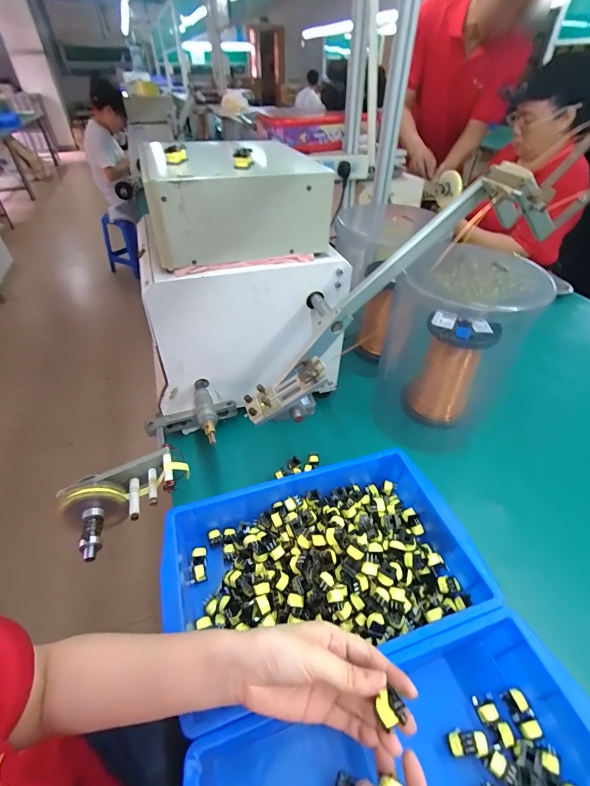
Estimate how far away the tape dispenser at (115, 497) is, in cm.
55.7
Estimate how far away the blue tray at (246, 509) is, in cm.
45.8
